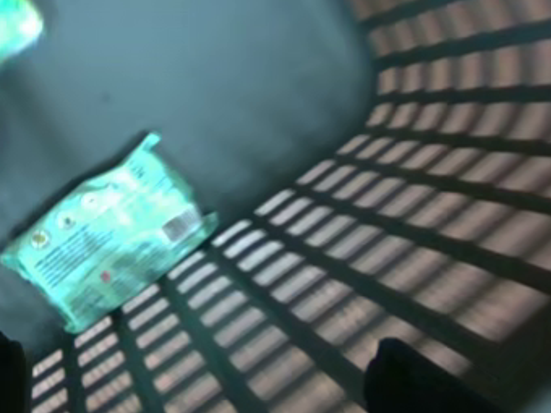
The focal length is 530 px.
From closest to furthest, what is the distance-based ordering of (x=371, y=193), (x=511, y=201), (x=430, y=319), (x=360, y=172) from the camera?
(x=430, y=319), (x=511, y=201), (x=371, y=193), (x=360, y=172)

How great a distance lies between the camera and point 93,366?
0.29 metres

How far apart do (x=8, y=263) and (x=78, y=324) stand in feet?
0.19

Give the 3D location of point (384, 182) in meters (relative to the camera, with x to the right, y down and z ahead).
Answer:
(0.061, -0.014, 0.316)

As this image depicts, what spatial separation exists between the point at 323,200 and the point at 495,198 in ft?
0.34

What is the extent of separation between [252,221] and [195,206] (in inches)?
1.55

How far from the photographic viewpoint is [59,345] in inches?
12.99

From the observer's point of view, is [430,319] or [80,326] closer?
[430,319]

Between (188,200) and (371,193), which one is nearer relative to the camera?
(371,193)

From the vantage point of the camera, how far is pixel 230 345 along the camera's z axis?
0.25 metres

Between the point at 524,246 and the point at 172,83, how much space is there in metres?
0.23

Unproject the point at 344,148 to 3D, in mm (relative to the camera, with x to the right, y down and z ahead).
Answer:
(46, -41, 379)

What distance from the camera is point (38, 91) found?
1.029ft

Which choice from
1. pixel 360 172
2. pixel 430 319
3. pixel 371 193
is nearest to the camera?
pixel 430 319

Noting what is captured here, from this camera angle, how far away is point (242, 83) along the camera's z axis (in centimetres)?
36.6

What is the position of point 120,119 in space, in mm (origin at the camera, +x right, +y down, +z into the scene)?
(-103, -58, 338)

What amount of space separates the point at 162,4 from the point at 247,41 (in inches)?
2.51

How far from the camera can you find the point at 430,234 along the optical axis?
0.26m

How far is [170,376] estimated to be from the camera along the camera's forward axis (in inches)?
9.92

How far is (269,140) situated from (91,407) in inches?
8.30

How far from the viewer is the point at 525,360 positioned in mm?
178

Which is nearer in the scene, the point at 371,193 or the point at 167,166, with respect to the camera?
the point at 371,193

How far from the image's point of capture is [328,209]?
0.32 m
